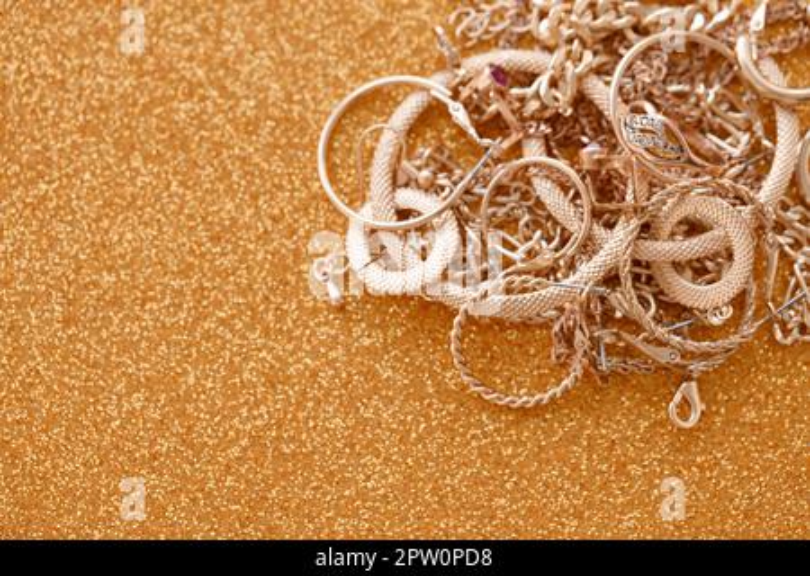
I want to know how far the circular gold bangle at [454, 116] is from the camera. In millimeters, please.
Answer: approx. 331 millimeters
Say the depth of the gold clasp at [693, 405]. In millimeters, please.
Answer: approx. 331 millimeters
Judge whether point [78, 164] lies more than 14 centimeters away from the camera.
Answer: yes
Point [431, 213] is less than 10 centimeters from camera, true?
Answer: no
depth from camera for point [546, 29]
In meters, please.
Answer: approx. 0.330 meters
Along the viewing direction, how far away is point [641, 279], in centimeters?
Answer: approx. 33.3 centimeters
